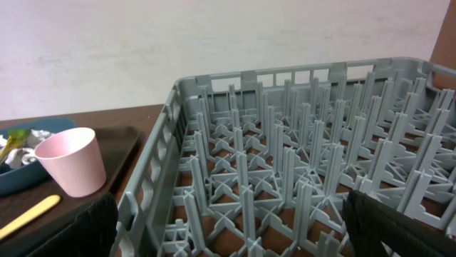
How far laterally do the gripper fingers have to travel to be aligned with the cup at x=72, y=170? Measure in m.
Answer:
Compared with the fingertips, the cup at x=72, y=170 sits off to the side by 0.208 m left.
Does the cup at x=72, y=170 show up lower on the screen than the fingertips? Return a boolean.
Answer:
False.
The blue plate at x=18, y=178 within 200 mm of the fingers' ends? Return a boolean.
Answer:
false
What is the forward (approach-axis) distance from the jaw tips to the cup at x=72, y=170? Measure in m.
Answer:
For the fingertips to be even with the cup at x=72, y=170, the arm must advance 0.183 m.
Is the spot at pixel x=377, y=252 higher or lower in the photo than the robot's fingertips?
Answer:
In the photo, the spot at pixel x=377, y=252 appears lower than the robot's fingertips.
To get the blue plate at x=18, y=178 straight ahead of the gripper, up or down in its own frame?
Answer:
In the gripper's own frame, pointing straight at the blue plate at x=18, y=178 requires the gripper to move down.
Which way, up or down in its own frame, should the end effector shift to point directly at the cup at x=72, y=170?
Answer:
In the gripper frame, the vertical direction toward the cup at x=72, y=170 is down.
